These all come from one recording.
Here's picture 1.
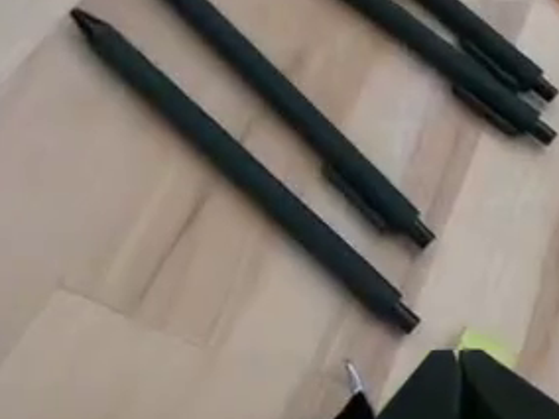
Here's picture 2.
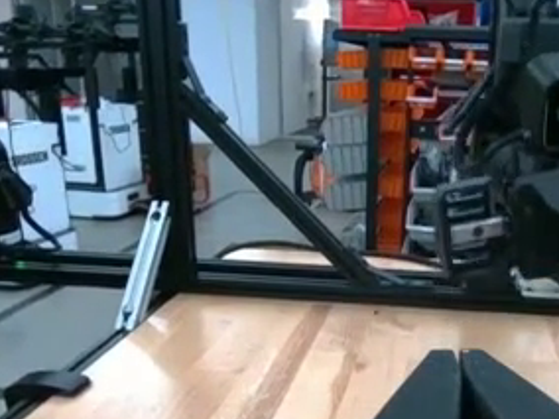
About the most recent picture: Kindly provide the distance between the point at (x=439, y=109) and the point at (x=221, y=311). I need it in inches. As the crow flies, the point at (x=439, y=109) to the point at (x=221, y=311) is 75.2 inches.
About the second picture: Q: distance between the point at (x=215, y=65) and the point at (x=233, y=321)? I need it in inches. Measured in 3D, the distance from the point at (x=215, y=65) to the point at (x=233, y=321) is 169.1 inches.
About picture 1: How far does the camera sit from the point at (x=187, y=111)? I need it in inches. From where the picture was taken, the point at (x=187, y=111) is about 8.2 inches away.
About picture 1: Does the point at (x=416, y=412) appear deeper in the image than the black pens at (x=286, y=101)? No.
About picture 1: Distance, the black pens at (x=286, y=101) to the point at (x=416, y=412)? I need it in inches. Measured point to point, the black pens at (x=286, y=101) and the point at (x=416, y=412) are 6.0 inches apart.
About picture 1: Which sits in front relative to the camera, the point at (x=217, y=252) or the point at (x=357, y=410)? Checking the point at (x=217, y=252) against the point at (x=357, y=410), the one with less depth is the point at (x=357, y=410).
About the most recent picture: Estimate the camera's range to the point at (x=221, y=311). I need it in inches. The z-distance from the camera to the point at (x=221, y=311) is 27.5 inches.
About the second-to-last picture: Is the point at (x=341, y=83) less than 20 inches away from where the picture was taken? Yes.
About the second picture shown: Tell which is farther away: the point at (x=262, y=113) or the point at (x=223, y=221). Measured from the camera, the farther of the point at (x=262, y=113) and the point at (x=223, y=221) is the point at (x=262, y=113).
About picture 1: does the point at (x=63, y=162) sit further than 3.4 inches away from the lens Yes.
